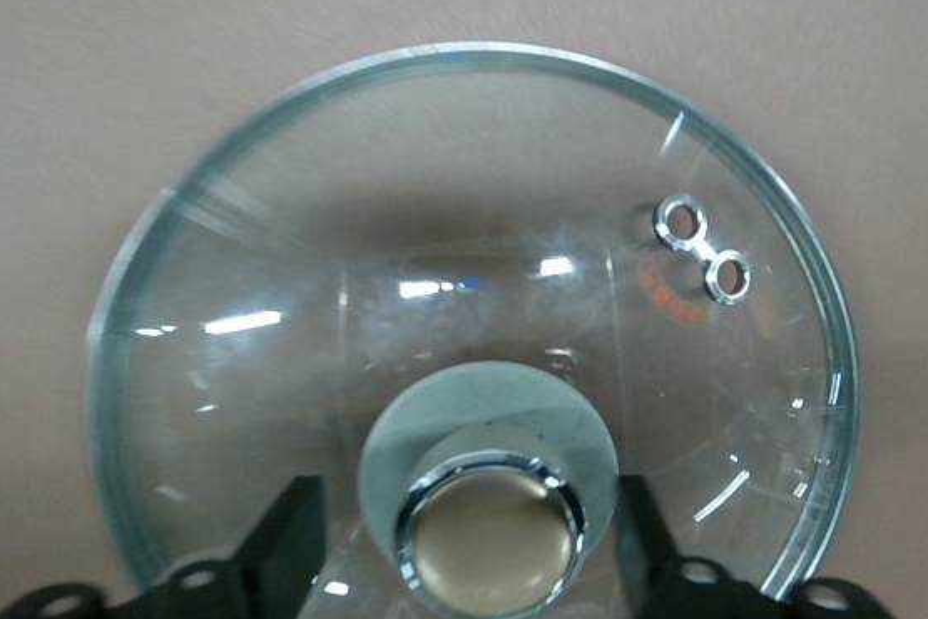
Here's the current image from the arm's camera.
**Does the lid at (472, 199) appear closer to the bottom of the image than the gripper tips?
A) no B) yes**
A

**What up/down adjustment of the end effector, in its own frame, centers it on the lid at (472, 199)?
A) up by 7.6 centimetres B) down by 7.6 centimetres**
A

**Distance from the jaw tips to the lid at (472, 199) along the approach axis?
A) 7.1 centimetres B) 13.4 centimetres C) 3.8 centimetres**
C

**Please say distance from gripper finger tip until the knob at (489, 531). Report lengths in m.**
0.017 metres

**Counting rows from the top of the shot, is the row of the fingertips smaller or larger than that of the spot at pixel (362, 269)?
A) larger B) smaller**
A

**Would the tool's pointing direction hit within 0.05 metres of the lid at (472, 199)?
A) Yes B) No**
B

